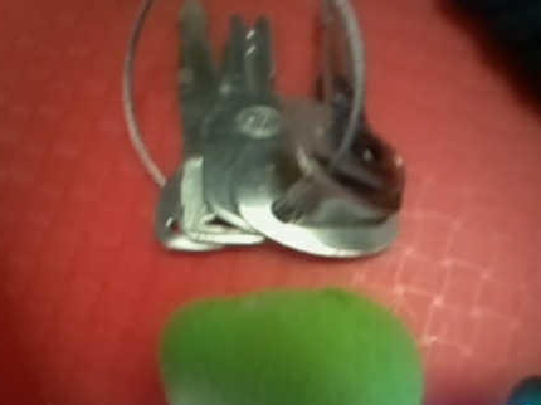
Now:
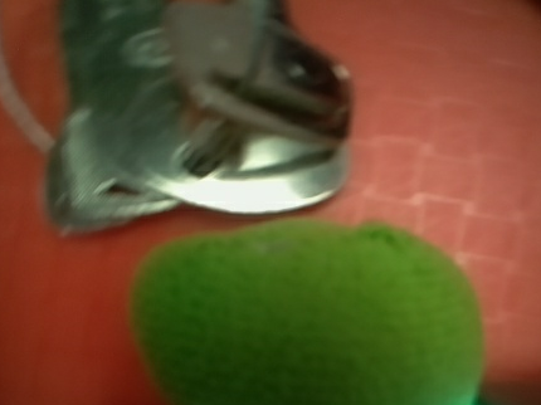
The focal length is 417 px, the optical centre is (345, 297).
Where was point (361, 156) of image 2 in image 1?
[406, 224]
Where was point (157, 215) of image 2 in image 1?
[243, 246]
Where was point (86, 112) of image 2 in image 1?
[199, 160]
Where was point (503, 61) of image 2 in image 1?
[521, 166]
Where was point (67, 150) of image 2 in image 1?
[181, 186]
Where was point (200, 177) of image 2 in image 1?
[285, 223]
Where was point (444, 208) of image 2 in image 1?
[466, 272]
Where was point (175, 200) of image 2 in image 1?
[262, 236]
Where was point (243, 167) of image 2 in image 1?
[318, 220]
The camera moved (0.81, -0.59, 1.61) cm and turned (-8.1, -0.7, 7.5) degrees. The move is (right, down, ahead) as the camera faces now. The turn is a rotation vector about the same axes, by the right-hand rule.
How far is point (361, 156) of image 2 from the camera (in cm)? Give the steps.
Same point in image 1: (406, 224)
Lens distortion: small
With the camera's turn undone = (406, 224) rotated by (8.1, 0.7, -7.5) degrees = (399, 153)
Disparity in x = 399 - 361 = 38 px
Pixels from centre = 399 - 345 = 54 px
Depth = (focal length * move right - pixels from centre * move ahead) / disparity = (417 * 0.81 - 54 * 1.61) / 38 = (337.77 - 86.94) / 38 = 250.83 / 38 = 6.6 cm
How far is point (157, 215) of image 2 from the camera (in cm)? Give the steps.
Same point in image 1: (243, 246)
Lens distortion: small
With the camera's turn undone = (243, 246) rotated by (8.1, 0.7, -7.5) degrees = (236, 199)
Disparity in x = 236 - 157 = 79 px
Pixels from centre = 236 - 345 = -109 px
Depth = (focal length * move right - pixels from centre * move ahead) / disparity = (417 * 0.81 - (-109) * 1.61) / 79 = (337.77 - (-175.49)) / 79 = 513.26 / 79 = 6.5 cm
